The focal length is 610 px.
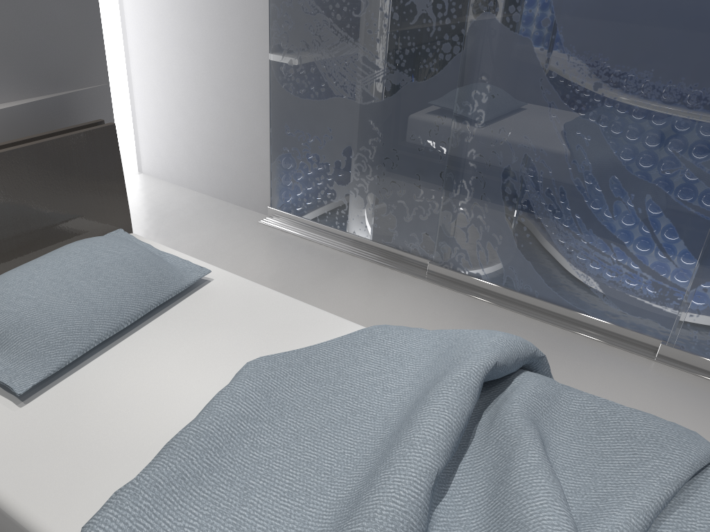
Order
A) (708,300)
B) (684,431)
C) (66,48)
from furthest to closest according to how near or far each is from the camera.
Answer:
(708,300) → (66,48) → (684,431)

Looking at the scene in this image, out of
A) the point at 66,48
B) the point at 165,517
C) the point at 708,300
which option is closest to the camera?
the point at 165,517

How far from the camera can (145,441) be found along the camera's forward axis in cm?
141

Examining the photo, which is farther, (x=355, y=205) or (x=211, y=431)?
(x=355, y=205)

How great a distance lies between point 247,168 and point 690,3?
7.41ft

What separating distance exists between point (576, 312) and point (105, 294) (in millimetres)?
1923

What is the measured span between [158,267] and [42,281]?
0.33 m

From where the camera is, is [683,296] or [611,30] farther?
[683,296]

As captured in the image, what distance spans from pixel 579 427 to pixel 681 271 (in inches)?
47.7

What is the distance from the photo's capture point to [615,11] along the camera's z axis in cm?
216

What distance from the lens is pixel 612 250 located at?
249cm

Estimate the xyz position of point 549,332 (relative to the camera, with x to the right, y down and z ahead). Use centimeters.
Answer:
(84, 29, 265)

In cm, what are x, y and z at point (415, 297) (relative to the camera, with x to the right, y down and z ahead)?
(28, 15, 284)

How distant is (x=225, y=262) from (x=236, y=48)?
1118 mm

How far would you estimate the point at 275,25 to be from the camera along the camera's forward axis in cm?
297

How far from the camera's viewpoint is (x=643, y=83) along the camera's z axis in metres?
2.20

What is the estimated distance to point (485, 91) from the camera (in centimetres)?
252

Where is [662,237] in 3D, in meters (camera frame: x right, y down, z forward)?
(1.18, -0.11, 2.37)

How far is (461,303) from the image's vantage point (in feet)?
9.24

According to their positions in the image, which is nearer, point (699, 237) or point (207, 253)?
point (699, 237)

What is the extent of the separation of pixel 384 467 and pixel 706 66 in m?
1.78

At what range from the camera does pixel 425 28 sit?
2580 millimetres

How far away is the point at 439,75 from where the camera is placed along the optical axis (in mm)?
2627
